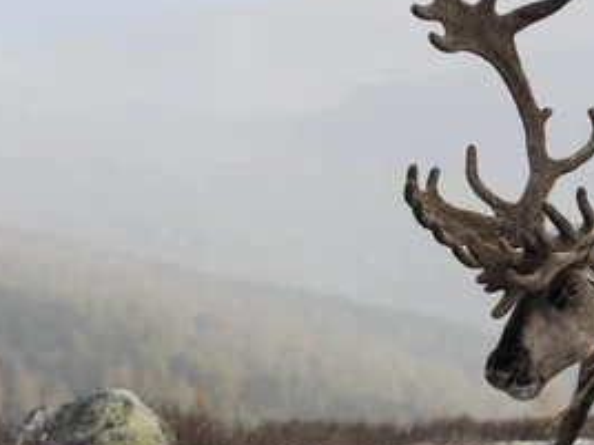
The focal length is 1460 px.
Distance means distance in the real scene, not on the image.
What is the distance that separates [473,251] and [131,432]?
5.85 m

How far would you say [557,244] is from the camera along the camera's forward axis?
5.40 metres

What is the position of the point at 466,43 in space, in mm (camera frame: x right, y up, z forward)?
(703, 744, 6006)

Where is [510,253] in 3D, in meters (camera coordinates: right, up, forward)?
(0.80, -0.12, 5.42)

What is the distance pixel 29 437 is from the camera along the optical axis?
11.6 metres

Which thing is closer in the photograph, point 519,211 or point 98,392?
point 519,211

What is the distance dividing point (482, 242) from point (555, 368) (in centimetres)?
55

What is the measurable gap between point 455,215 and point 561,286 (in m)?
0.54

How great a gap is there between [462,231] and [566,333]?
567 millimetres

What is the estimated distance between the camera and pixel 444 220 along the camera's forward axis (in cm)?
567

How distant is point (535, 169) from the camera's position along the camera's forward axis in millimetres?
5805

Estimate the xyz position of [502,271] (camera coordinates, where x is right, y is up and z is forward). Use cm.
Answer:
(77, -18, 547)

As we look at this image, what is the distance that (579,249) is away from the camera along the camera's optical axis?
542 centimetres

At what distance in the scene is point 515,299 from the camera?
18.1 ft

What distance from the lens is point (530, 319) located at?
17.8ft

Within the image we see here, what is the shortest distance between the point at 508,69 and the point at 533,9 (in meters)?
0.27

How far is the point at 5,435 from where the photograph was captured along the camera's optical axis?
1206cm

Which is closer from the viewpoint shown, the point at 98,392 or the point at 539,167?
the point at 539,167

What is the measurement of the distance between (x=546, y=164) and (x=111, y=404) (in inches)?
249

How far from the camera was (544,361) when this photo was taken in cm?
540
